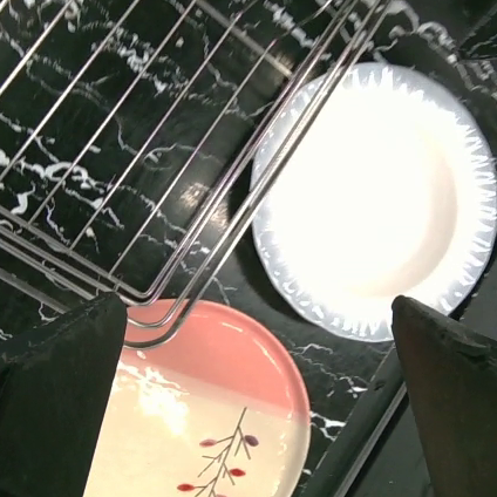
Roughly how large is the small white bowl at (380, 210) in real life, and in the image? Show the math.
True size ≈ 20.9 cm
Edges: (318, 325), (456, 100)
Size in pixels = √((456 − 318)² + (325 − 100)²) = 264 px
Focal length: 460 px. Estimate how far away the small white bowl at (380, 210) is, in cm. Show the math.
Distance from the camera = focal length × true size ÷ size in pixels = 460 × 20.9 ÷ 264 = 36.4 cm
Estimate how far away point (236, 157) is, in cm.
35.4
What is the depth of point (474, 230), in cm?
37.2
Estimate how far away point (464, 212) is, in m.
0.373
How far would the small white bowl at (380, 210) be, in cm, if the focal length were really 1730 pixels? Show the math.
Distance from the camera = focal length × true size ÷ size in pixels = 1730 × 20.9 ÷ 264 = 137.0 cm
